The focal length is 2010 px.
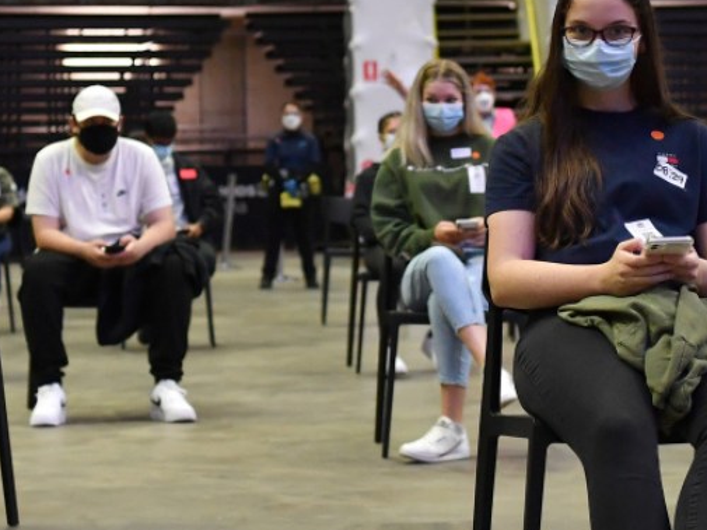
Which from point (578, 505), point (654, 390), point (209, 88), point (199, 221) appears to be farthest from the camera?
point (209, 88)

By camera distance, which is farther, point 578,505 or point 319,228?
point 319,228

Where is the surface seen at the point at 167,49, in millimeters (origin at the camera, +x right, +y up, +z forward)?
(-1657, 1918, 17885)

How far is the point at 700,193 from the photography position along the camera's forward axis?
3.49m

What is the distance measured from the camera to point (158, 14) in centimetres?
1783

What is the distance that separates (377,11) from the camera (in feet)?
45.4

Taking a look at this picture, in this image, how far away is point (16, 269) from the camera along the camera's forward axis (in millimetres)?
15821

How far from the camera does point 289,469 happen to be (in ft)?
19.0

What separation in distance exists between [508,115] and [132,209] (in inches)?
220

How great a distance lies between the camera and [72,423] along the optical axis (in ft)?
22.6

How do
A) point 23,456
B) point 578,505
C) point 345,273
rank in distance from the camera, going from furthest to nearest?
point 345,273, point 23,456, point 578,505

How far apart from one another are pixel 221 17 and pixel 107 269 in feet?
38.1

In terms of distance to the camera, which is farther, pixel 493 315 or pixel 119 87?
pixel 119 87

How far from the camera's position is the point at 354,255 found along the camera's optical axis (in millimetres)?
8235

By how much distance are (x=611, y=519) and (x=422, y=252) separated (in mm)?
3049

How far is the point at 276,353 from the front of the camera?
9.16 metres

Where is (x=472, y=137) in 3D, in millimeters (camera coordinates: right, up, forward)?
(370, 396, 6267)

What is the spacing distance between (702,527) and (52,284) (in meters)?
3.97

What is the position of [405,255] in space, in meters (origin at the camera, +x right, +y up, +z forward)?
(0.16, 0.03, 6.12)

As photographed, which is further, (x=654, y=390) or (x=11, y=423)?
(x=11, y=423)

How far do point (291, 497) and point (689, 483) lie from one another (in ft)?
7.75

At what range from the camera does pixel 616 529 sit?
3.05 m

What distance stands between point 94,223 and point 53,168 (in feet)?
0.75
